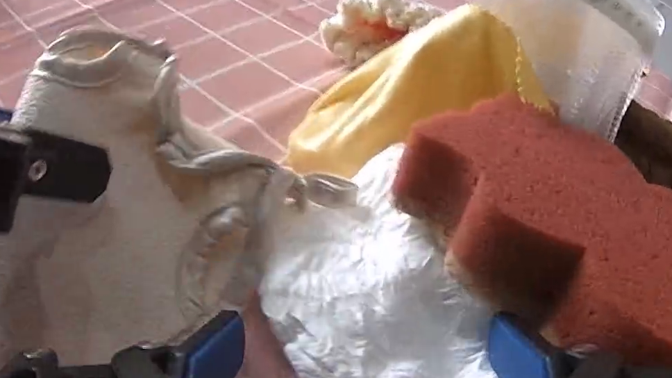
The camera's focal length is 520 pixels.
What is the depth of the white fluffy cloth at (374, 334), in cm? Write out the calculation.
True size ~ 5.3 cm
Endpoints: (297, 375), (463, 288)
Apparent size = sqrt((463 - 297)**2 + (375 - 288)**2) = 187 px
Depth = focal length * true size / apparent size = 520 * 5.3 / 187 = 14.7 cm
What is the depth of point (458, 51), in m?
0.192
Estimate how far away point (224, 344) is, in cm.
11.6
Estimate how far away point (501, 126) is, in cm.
15.9
